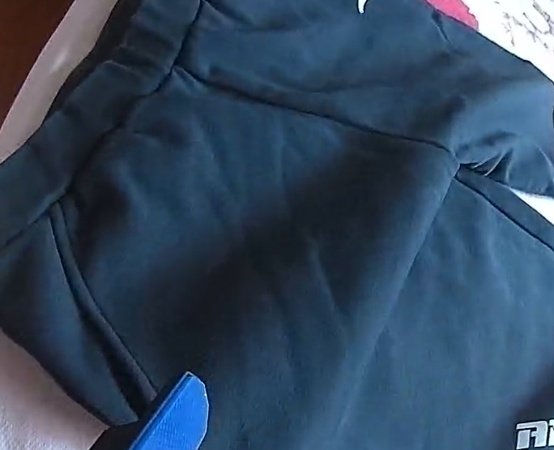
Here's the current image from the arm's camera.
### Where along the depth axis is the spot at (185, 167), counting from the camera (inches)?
~9.5 inches

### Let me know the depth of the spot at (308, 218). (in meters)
~0.257 meters

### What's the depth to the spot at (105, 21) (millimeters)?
~284 millimeters

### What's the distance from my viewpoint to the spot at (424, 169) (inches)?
~11.1 inches

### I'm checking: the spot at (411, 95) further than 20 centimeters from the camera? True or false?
True

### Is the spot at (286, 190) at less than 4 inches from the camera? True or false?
False

